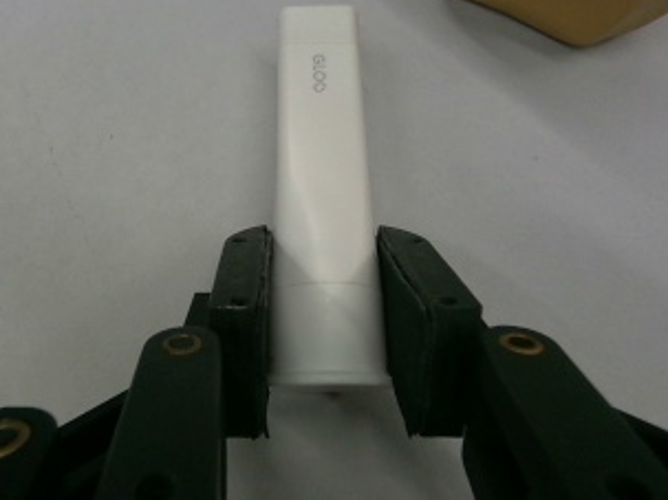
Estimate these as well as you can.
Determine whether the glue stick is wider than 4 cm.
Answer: No
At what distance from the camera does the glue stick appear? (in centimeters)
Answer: 9
